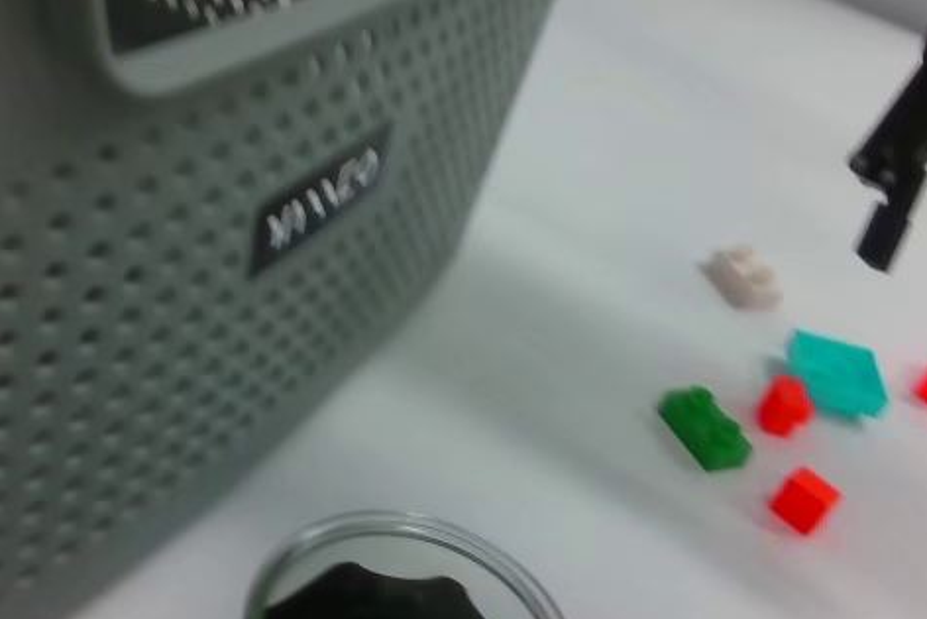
In a NumPy image array indexed as img[row, col] with row 0 at the top, is the row index of the teal block near <839, 374> smaller than that of the small white block near <735, 270>?
No
In the picture, is moving to the green block near <692, 413> from the centre a move towards or away from the right edge?
Towards
Assuming the lens faces south, is the teal block near <839, 374> east or west of the green block near <692, 413>?
West
To retreat from the teal block near <839, 374>, should a gripper at the image's centre head right or left in the picture?
Left
